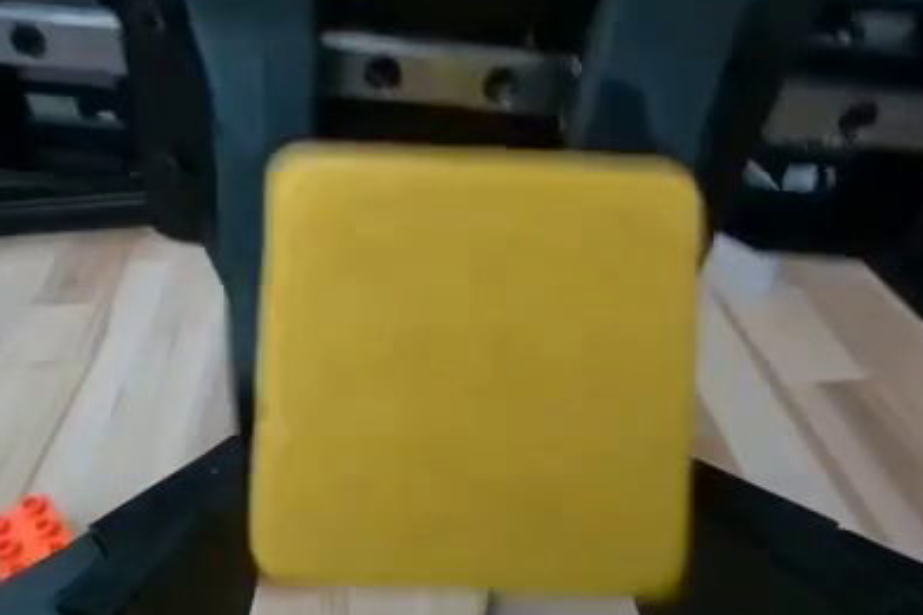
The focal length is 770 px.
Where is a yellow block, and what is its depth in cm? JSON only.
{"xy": [479, 378], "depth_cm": 6.7}
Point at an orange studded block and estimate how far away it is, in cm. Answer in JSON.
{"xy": [22, 533], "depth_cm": 31.9}
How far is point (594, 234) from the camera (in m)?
0.068
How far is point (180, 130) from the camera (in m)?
0.124
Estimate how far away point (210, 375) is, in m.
0.429
